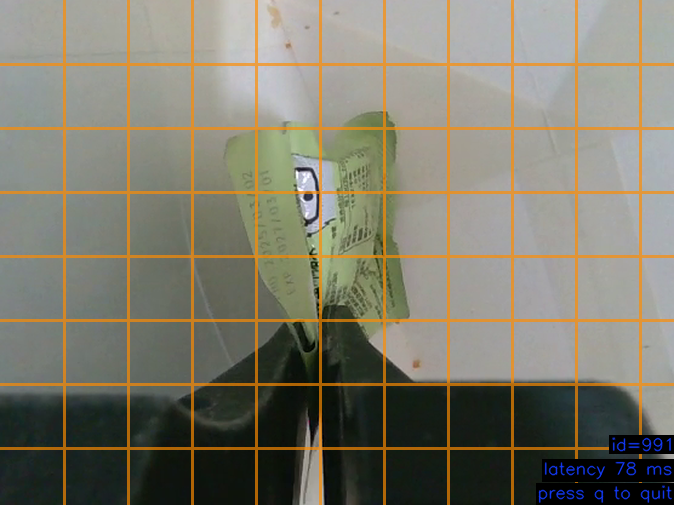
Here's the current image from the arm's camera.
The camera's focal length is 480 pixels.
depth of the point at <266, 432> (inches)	2.6
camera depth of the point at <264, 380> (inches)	3.3
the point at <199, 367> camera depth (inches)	5.9
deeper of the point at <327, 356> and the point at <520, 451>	point at <327, 356>
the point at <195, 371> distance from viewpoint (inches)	5.8
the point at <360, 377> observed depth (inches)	3.4
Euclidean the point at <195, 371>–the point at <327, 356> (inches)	2.4
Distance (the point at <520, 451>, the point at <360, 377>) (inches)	2.2
